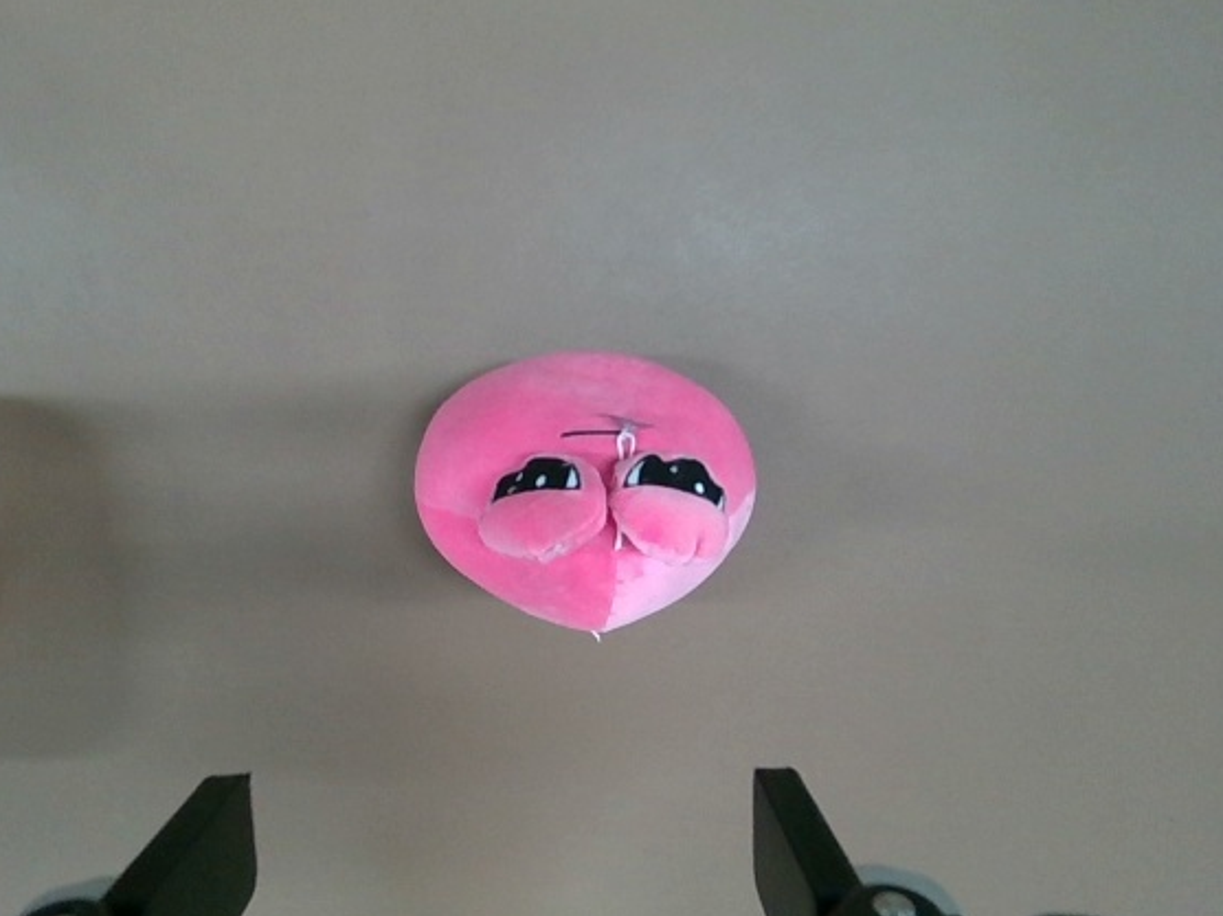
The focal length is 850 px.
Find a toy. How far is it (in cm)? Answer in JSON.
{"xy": [587, 479], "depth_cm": 38.0}
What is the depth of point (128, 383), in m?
0.546
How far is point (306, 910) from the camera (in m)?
0.619
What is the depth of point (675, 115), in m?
0.510
